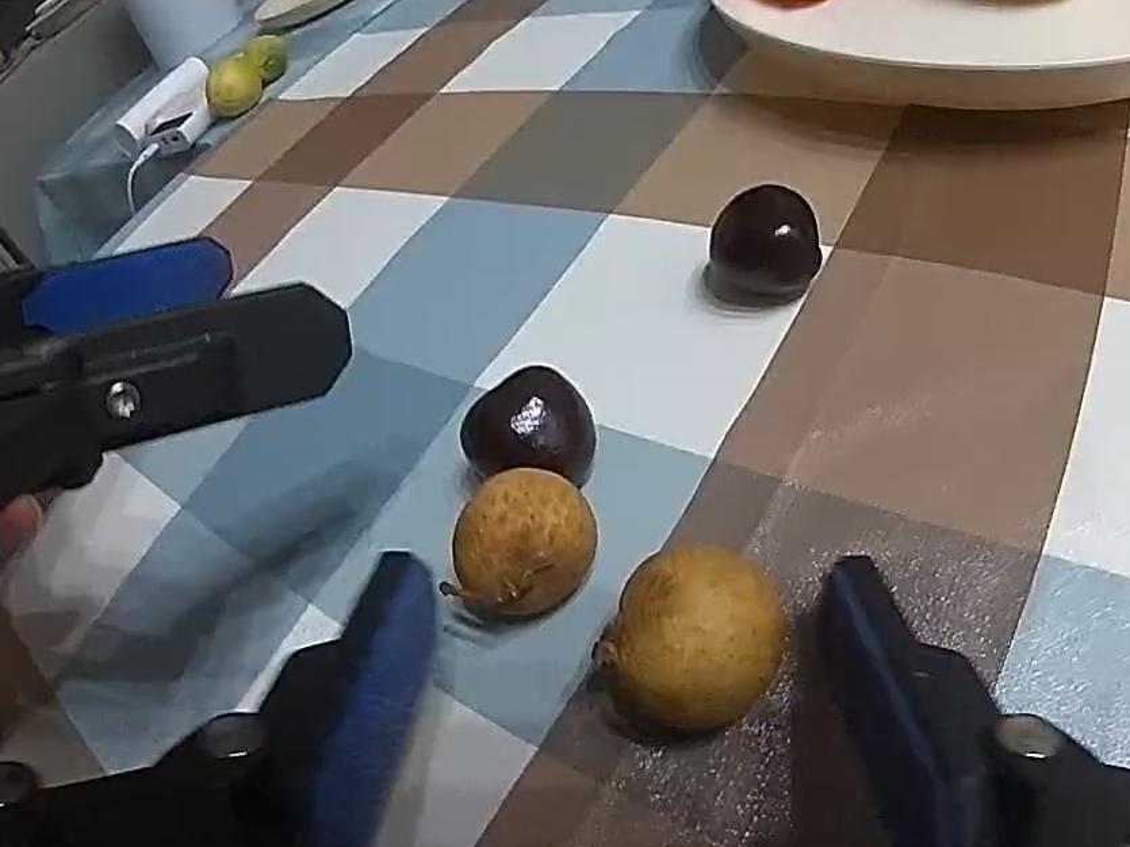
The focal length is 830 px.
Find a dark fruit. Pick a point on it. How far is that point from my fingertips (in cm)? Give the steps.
Where the fingertips would meet: at (629, 601), depth: about 12.9 cm
Dark fruit: at (528, 421), depth: about 15.8 cm
Ahead = object depth - fingertip depth = 15.8 - 12.9 = 2.9 cm
Right of the fingertips: about -1.9 cm
Down from the fingertips: about -2.7 cm
Total distance = sqrt(ahead^2 + right^2 + down^2) = sqrt(2.9^2 + (-1.9)^2 + (-2.7)^2) = 4.4 cm
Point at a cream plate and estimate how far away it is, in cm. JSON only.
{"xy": [904, 31], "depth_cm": 24.8}
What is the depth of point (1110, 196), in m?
0.176
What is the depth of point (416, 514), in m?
0.178
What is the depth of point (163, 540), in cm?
19.8
